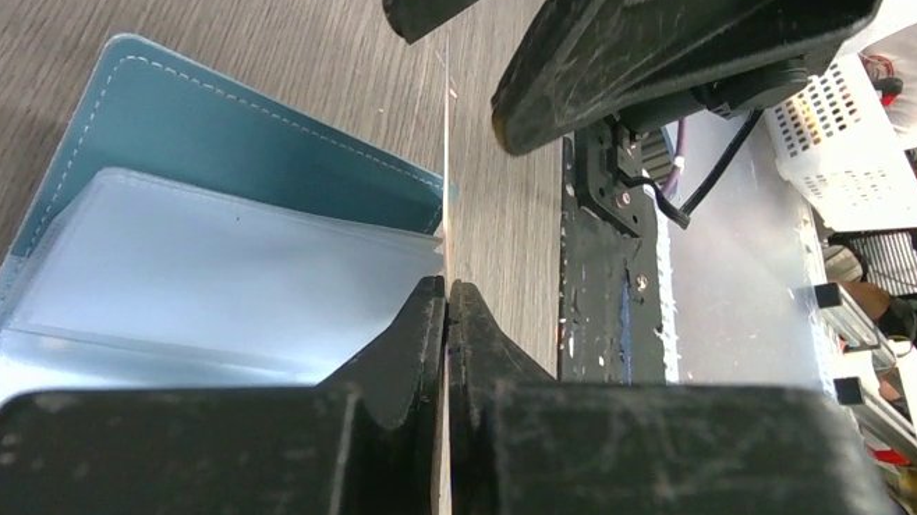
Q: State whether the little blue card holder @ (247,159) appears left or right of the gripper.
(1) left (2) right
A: 1
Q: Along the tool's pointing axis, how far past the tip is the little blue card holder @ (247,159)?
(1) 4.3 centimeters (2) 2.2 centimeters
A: 2
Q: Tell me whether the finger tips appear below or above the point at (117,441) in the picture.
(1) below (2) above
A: 2
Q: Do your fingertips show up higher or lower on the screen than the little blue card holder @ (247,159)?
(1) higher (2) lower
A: 2
